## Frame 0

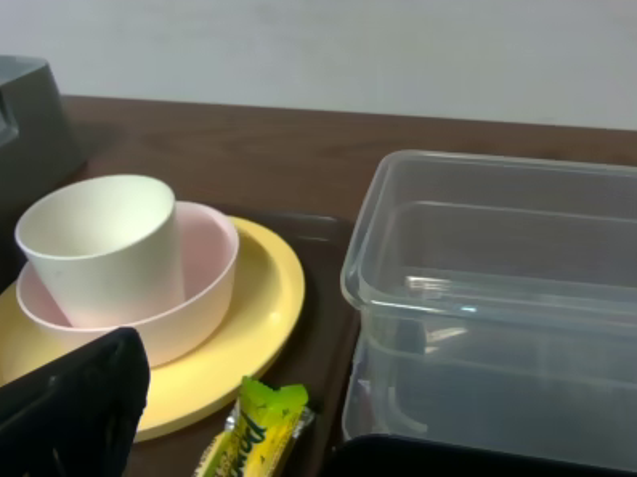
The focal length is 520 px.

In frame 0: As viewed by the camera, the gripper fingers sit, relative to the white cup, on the right.
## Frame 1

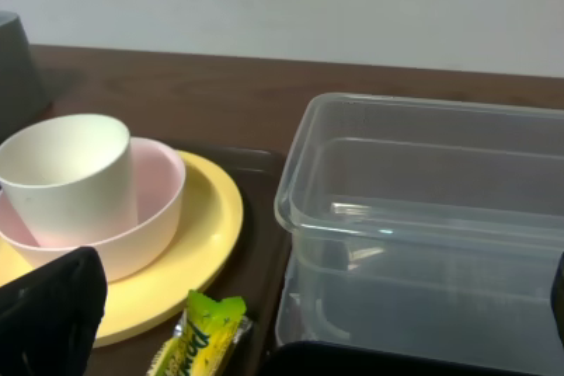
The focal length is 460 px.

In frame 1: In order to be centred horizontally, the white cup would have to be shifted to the right.
